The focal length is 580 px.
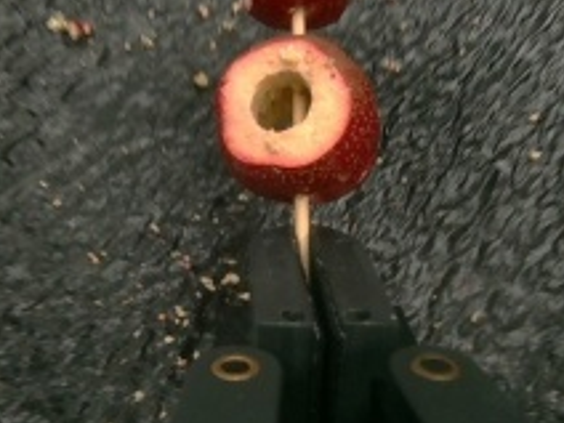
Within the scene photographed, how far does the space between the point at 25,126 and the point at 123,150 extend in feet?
0.087

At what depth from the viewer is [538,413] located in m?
0.130

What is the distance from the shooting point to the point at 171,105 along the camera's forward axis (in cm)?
16.7

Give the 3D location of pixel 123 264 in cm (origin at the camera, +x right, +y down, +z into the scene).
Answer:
(-3.9, 1.3, 13.9)

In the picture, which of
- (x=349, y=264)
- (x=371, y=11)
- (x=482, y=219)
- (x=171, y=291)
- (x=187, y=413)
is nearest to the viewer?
(x=187, y=413)

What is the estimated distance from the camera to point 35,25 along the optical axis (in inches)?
6.46

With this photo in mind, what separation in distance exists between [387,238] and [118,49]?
0.314ft

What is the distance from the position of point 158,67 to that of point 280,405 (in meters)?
0.130

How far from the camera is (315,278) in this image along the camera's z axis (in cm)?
9.3

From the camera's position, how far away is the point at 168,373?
0.414 feet

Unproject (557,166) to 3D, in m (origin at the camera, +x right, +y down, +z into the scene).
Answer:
(0.077, -0.013, 0.169)

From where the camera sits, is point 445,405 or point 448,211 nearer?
point 445,405

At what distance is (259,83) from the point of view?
9.7 centimetres

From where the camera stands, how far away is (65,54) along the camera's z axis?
164 mm

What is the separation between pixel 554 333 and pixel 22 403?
0.123 m

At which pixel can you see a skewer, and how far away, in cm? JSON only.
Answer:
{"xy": [301, 224], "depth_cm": 10.2}

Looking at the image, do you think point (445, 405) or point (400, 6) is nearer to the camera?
point (445, 405)

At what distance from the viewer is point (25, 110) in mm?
152
